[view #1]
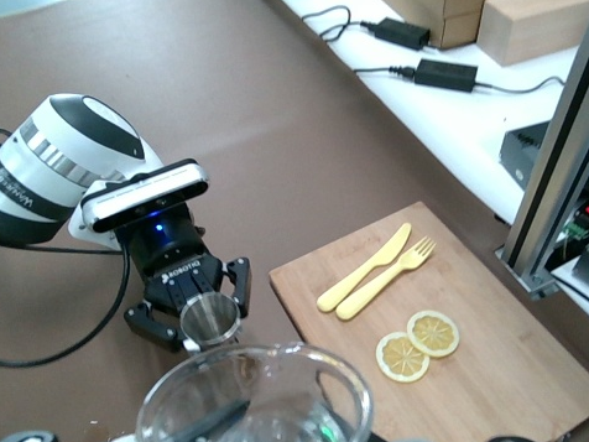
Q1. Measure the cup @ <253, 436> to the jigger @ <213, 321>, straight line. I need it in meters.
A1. 0.28

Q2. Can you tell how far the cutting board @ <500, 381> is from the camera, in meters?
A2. 0.49

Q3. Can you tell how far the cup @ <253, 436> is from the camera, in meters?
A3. 0.14

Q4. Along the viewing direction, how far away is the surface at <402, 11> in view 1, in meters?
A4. 1.03

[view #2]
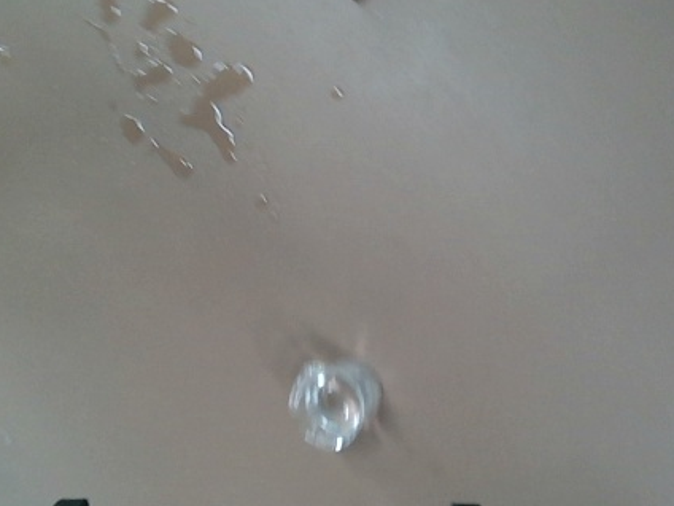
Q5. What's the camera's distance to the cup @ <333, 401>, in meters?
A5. 0.43

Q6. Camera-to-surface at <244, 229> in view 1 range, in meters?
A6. 0.69

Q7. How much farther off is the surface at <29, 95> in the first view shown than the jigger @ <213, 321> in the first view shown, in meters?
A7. 0.57

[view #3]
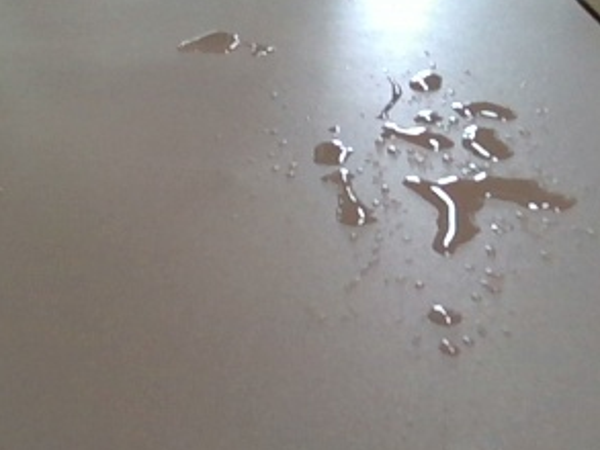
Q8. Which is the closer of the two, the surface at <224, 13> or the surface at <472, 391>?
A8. surface at <472, 391>

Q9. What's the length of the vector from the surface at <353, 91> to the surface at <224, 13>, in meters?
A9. 0.17

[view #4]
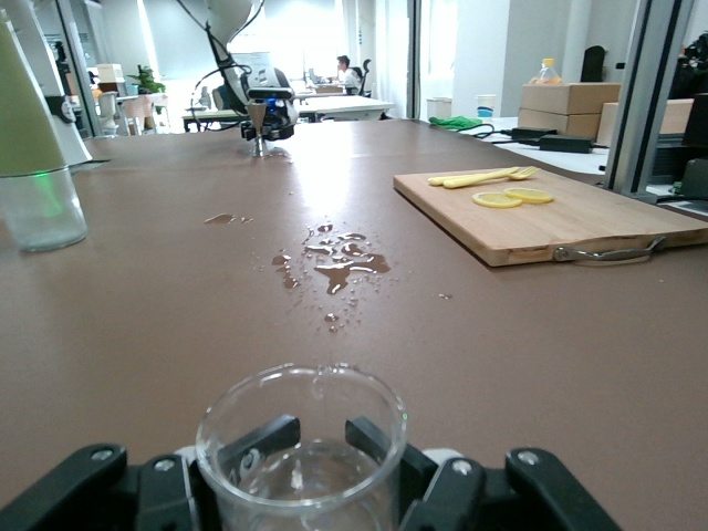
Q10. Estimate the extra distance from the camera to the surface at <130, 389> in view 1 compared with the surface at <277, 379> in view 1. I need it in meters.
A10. 0.40

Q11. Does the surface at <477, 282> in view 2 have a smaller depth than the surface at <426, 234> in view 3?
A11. no

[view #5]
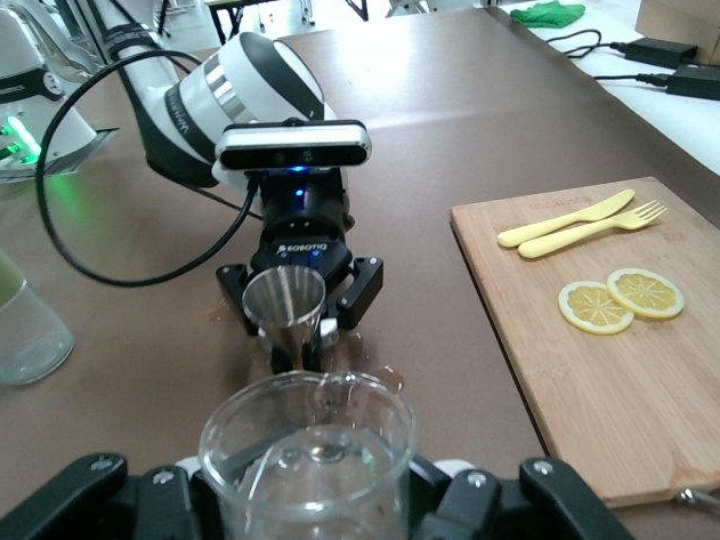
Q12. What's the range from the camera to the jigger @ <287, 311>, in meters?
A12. 0.27

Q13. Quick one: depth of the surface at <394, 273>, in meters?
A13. 0.46

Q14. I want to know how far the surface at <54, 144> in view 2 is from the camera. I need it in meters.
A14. 0.51

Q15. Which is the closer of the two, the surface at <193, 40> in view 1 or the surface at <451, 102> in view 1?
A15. surface at <451, 102> in view 1

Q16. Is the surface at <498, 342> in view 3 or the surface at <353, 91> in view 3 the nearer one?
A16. surface at <498, 342> in view 3

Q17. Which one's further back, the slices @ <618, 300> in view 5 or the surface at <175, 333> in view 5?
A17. surface at <175, 333> in view 5

